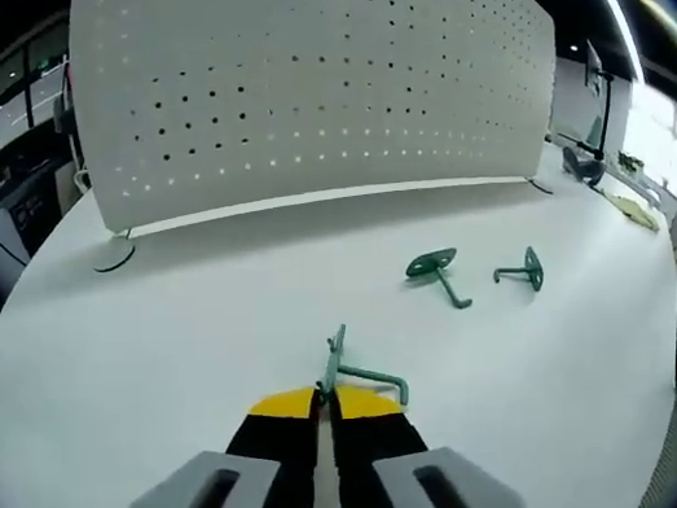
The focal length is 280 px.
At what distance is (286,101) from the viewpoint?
0.226m

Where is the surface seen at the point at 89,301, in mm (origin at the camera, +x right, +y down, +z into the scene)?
(-206, 39, 155)

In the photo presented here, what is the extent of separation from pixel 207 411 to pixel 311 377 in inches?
2.26

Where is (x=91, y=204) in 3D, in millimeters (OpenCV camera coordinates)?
(-409, -87, 311)

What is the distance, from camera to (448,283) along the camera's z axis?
18.5 centimetres

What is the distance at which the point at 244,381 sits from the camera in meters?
0.126

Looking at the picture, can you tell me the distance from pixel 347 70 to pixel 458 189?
225 millimetres

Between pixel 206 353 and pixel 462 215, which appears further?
pixel 462 215

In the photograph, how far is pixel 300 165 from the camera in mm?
270

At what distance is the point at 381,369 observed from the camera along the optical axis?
0.449ft

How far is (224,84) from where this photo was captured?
19.4 cm

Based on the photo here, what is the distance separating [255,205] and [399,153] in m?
0.177

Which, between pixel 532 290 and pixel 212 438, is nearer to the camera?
pixel 212 438

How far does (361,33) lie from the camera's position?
207mm

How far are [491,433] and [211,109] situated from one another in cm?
31.0

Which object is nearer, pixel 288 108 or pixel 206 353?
pixel 206 353

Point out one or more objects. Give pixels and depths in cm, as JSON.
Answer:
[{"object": "white perforated mounting plate", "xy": [312, 71], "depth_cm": 21.7}, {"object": "white desk", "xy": [157, 331], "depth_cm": 14.5}]

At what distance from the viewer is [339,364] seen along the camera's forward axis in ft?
0.442
